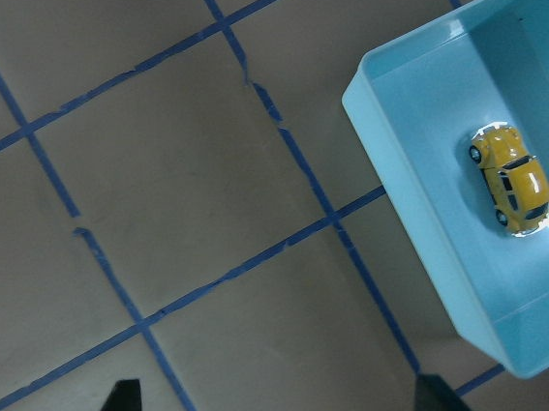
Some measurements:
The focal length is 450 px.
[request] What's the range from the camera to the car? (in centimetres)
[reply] 45.0 centimeters
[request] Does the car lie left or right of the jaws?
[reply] right
